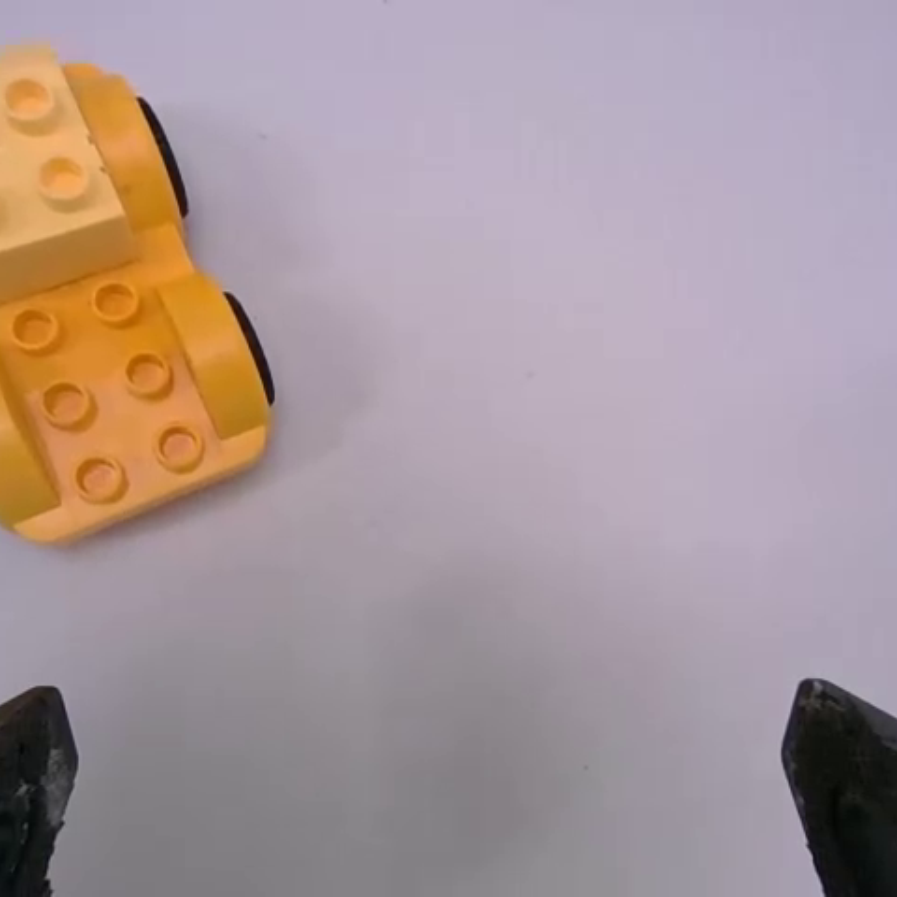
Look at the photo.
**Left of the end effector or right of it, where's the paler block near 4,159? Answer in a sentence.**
The side of the gripper that the paler block near 4,159 is on is the left.

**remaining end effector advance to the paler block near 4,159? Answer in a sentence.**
The gripper's remaining advance to be level with the paler block near 4,159 is 6.9 centimeters.

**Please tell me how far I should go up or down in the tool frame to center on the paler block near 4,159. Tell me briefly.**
Move the gripper 6.4 centimeters up.

